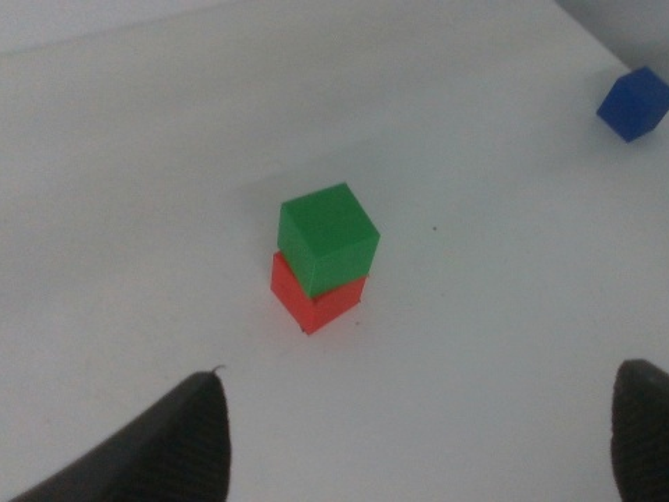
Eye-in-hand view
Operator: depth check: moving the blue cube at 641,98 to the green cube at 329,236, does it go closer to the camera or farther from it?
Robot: Closer
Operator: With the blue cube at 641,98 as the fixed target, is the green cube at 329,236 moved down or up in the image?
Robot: Up
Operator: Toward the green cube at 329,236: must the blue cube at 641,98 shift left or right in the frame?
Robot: Left
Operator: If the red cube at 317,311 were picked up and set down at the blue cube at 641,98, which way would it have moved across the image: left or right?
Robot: Right
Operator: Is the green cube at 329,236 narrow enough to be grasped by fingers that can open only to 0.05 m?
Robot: No
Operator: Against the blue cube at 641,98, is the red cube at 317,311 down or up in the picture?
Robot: Down
